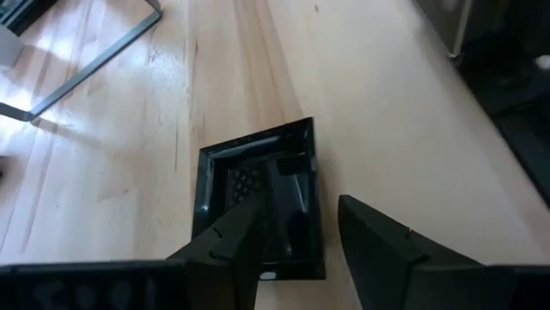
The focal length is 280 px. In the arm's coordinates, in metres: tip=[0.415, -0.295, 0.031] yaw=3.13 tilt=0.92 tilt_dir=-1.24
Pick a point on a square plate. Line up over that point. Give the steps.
Square plate: pixel (289, 196)
Spot straight below the gripper: (303, 206)
Gap right in the image ~ -0.004 m
Gap up in the image ~ 0.004 m
Image right, in the arm's axes = (cos(yaw), sin(yaw)) = (cos(3.13), sin(3.13)) = (-1.000, 0.012)
Image up, in the arm's axes = (-sin(yaw), cos(yaw)) = (-0.012, -1.000)
Move = gap right * image right + gap up * image up = -0.004 * (-1.000, 0.012) + 0.004 * (-0.012, -1.000) = (0.004, -0.004) m
Goal = tip + move = (0.415, -0.295) + (0.004, -0.004) = (0.419, -0.299) m
Distance to move = sqrt(0.004**2 + (-0.004)**2) = 0.006 m
Lined up before moving (within 0.02 m)? 0.006 < 0.02, so yes
